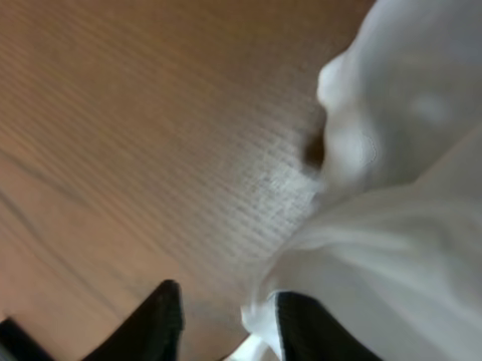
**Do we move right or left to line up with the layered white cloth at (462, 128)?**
right

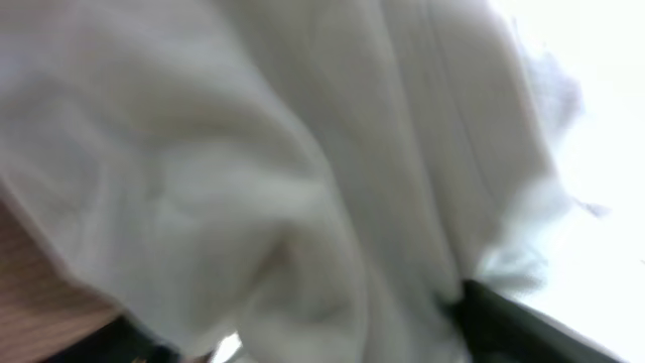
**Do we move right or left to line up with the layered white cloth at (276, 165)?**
left

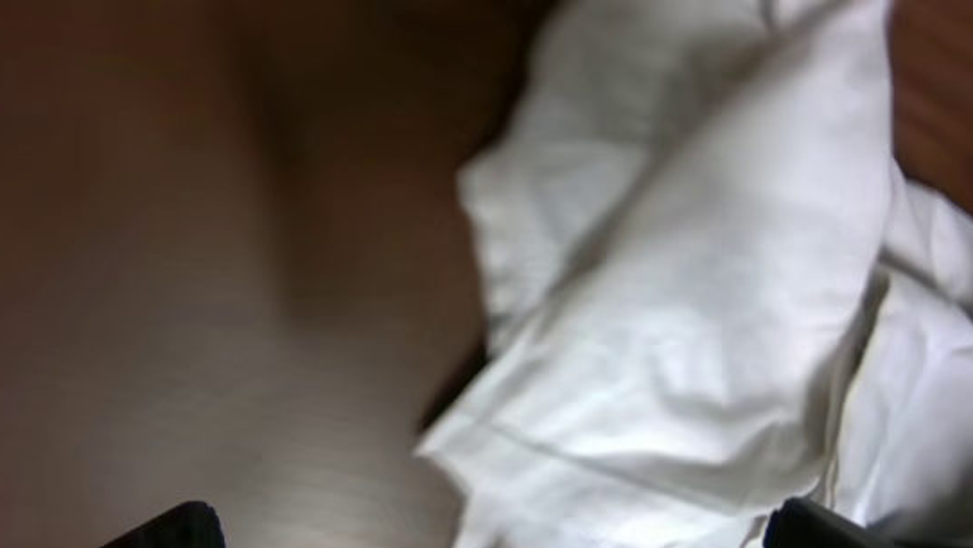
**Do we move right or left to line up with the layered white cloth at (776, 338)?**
right

